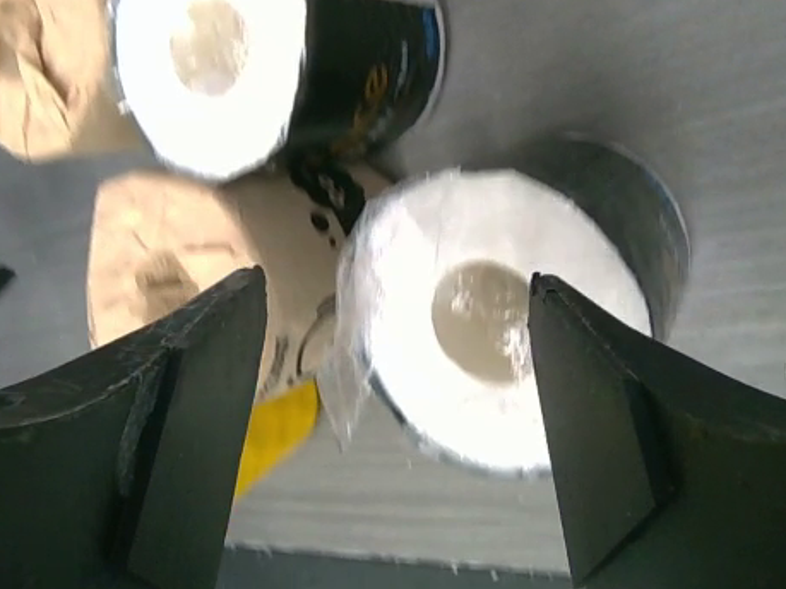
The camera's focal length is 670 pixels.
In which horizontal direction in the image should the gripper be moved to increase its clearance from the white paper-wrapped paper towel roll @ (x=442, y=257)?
Left
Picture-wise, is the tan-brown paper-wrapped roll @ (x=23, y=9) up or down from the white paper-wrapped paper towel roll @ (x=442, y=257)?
Up
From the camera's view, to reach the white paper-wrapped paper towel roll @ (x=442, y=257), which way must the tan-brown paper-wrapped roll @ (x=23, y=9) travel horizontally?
Right
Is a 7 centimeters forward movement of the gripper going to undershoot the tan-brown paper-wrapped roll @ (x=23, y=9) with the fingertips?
Yes
